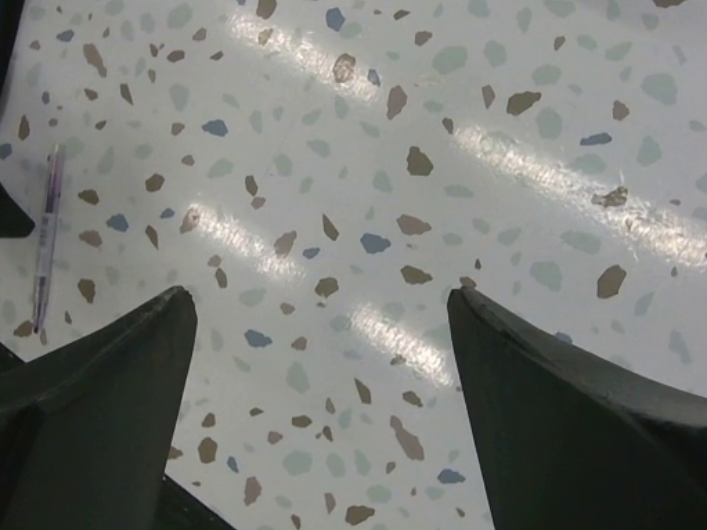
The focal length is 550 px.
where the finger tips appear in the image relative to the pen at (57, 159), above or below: Below.
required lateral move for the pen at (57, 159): Left.
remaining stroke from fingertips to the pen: 9 inches.
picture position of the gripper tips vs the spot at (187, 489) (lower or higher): Higher.
